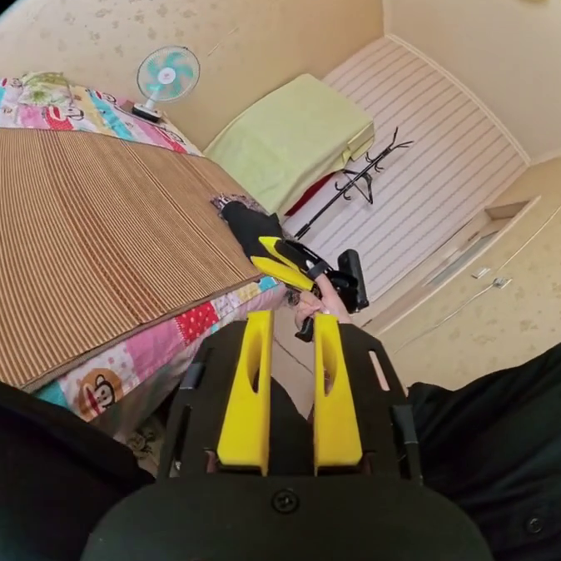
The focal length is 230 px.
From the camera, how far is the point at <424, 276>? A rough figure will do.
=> Approximately 232 cm
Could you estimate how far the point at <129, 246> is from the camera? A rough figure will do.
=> Approximately 50 cm
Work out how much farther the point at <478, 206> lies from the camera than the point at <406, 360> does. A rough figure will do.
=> Approximately 82 cm
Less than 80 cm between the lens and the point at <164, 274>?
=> Yes
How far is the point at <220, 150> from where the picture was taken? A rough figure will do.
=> Approximately 228 cm
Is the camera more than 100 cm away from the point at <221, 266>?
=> No
